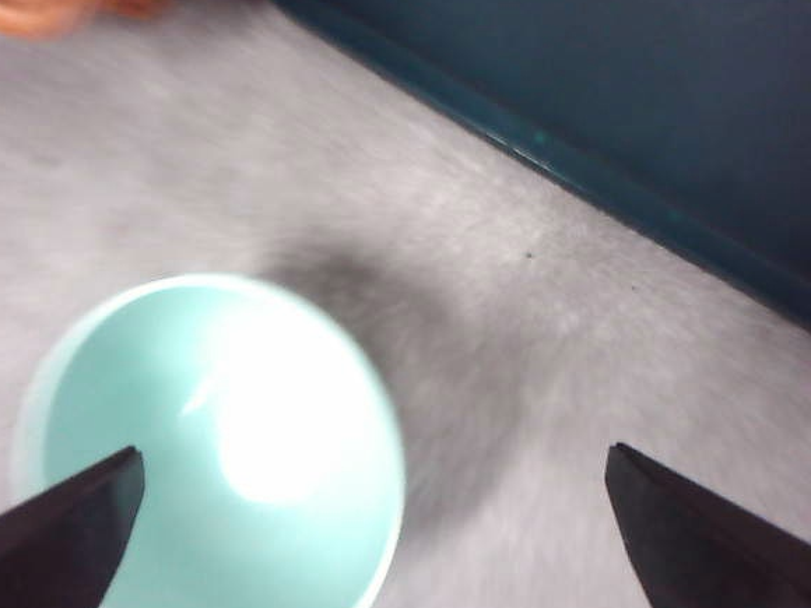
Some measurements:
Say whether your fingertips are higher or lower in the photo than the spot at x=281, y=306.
Lower
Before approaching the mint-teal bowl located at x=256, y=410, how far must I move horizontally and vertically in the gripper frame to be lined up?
Left: 0.045 m, then down: 0.047 m
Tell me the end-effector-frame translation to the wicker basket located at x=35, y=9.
Left: 0.100 m, then up: 0.089 m, then forward: 0.101 m
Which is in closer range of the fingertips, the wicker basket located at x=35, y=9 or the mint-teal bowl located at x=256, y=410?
The mint-teal bowl
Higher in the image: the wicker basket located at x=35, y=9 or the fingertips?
The wicker basket located at x=35, y=9
